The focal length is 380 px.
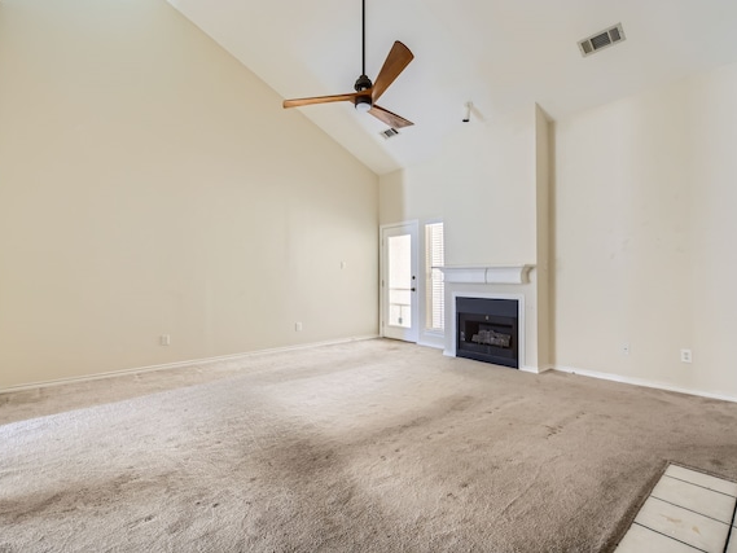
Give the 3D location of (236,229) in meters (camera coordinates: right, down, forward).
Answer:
(-1.75, -0.62, 4.93)

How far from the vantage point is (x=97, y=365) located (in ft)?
12.8

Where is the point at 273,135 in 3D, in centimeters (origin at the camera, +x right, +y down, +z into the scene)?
(-136, -202, 534)

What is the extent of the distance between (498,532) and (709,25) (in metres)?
4.09

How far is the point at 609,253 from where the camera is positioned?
4.03 metres

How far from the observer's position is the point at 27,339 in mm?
3534

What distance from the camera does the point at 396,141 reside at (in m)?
5.55

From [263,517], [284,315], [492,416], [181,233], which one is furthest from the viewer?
[284,315]

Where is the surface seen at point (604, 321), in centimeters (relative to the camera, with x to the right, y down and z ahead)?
(249, 48, 405)

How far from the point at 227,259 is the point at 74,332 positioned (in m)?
1.77

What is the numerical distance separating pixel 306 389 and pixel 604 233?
3488 mm

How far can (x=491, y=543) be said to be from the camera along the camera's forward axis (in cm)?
150

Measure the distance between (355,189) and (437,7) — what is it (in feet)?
10.1

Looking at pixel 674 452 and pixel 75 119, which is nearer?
pixel 674 452

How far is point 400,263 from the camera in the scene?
637cm

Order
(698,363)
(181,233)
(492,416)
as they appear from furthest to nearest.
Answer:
(181,233) → (698,363) → (492,416)

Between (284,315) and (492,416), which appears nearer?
(492,416)

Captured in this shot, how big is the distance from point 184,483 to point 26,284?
3.01 meters

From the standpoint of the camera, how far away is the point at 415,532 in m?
1.55

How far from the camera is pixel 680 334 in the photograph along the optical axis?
3586 mm

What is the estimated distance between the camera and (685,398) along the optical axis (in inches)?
132

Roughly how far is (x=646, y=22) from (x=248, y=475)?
14.8ft
